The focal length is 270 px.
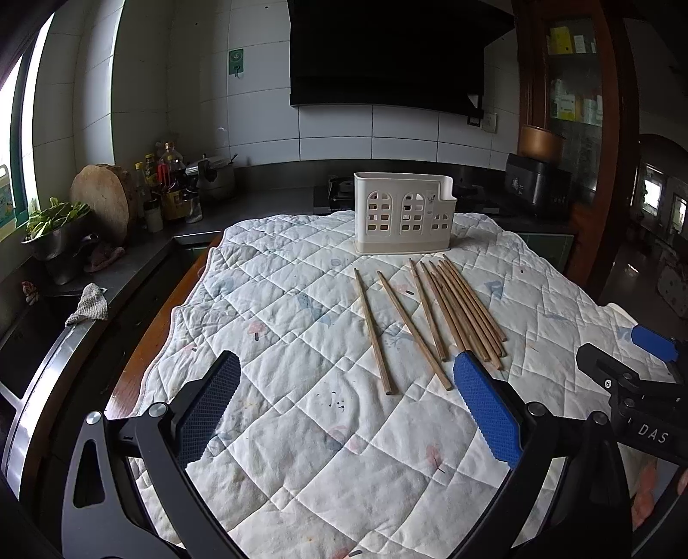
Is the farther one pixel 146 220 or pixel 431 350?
pixel 146 220

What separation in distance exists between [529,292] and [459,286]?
138 mm

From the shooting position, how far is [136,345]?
45.8 cm

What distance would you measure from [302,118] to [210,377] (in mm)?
1183

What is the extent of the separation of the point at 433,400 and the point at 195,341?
0.286 metres

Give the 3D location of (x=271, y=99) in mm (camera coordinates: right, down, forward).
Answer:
(-329, -782, 931)

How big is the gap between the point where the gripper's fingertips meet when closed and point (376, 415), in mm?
123

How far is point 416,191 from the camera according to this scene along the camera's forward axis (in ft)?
1.406

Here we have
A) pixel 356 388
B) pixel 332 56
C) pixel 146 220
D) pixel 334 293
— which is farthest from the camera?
pixel 332 56

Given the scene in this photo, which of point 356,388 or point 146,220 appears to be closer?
point 356,388

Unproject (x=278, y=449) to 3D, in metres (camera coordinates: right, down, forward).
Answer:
(-0.056, 0.142, 0.181)

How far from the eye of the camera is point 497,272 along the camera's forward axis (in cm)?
42.9

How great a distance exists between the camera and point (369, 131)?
1.061 metres

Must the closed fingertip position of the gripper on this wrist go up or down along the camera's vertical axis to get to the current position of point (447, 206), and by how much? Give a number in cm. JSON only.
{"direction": "up", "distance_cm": 16.9}

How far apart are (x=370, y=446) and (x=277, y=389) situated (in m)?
0.106

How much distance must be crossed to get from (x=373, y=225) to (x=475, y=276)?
20.0cm

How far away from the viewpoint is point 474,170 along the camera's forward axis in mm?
1164

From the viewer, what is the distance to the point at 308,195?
0.994m

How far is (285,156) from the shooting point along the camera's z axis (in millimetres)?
1082

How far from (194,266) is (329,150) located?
0.854 m

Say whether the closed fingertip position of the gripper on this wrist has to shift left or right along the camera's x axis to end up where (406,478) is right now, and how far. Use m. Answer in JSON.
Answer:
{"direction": "right", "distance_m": 0.047}

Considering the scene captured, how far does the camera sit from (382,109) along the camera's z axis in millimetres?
1009

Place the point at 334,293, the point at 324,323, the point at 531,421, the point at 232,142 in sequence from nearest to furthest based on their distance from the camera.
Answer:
the point at 531,421, the point at 324,323, the point at 334,293, the point at 232,142

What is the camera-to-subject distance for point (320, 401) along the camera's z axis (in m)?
0.227

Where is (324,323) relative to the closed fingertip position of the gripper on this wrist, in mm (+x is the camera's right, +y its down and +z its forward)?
(-28, 20, 195)

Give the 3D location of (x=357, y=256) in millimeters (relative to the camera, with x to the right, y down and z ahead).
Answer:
(19, -40, 482)

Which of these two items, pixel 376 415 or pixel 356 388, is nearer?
pixel 376 415
